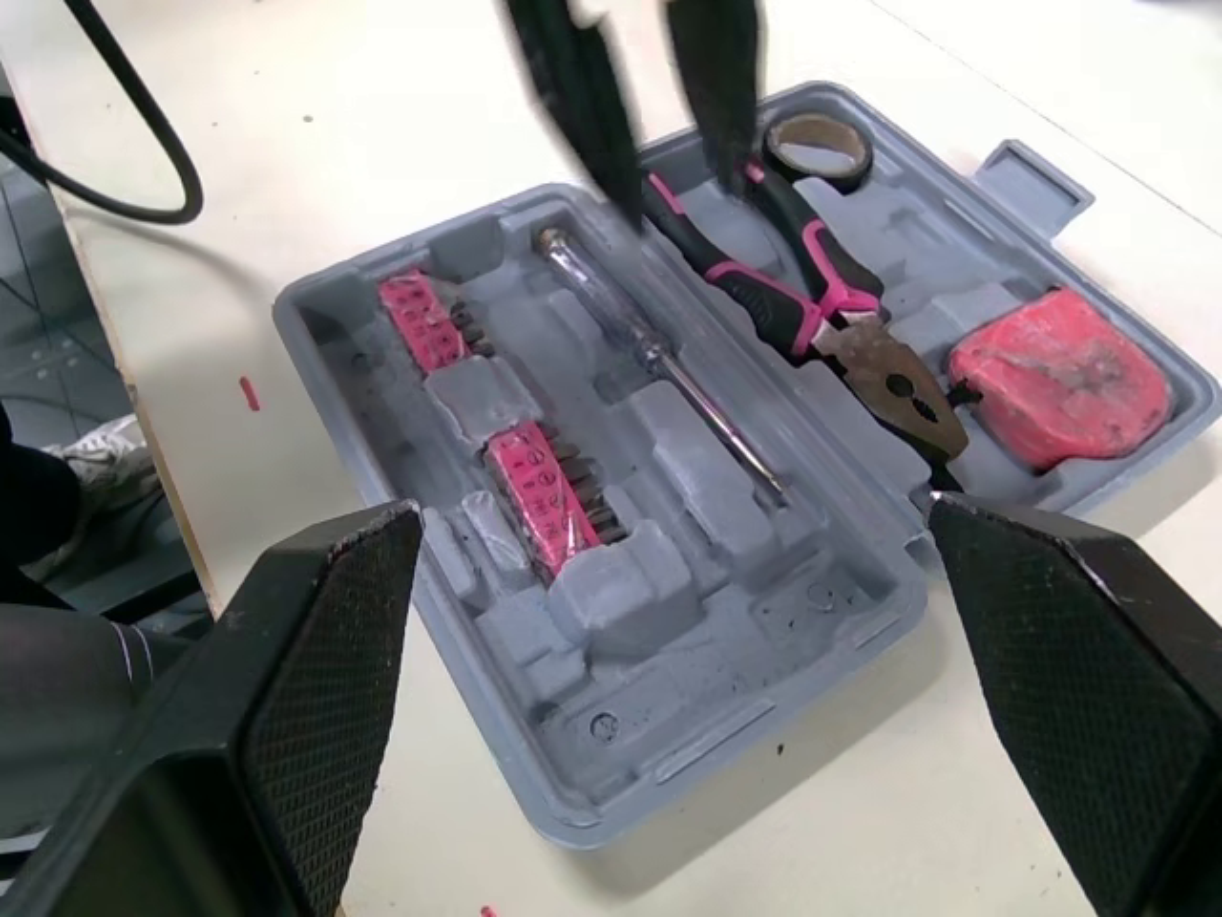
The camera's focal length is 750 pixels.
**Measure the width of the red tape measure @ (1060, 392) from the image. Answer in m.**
0.058 meters.

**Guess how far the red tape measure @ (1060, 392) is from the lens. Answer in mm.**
229 millimeters.

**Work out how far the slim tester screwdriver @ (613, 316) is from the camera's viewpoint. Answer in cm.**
26.1 centimeters.

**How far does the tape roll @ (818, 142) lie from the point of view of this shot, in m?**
0.307 meters.

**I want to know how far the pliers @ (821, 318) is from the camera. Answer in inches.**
10.0 inches.

